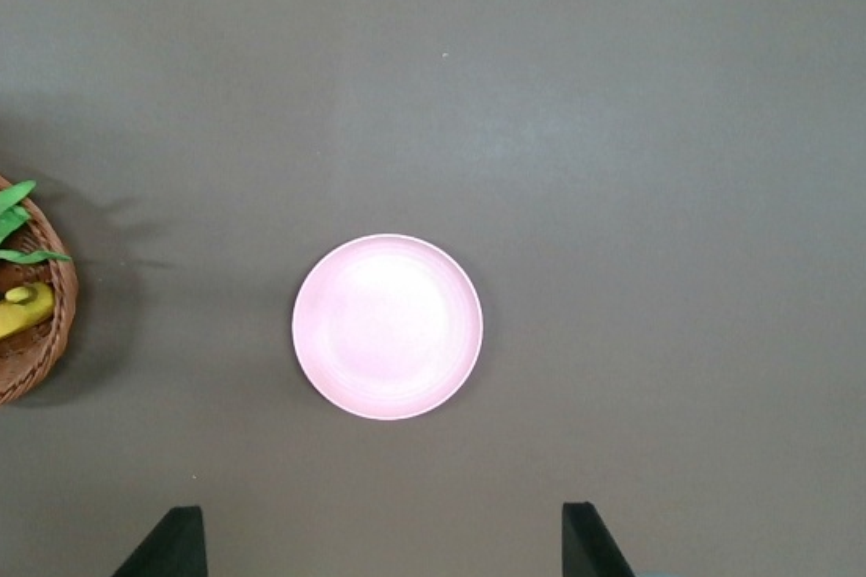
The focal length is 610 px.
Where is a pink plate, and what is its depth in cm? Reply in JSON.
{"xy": [386, 323], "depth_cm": 64.4}
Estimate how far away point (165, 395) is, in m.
0.656
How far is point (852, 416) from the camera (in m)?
0.690
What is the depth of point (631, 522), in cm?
69.8
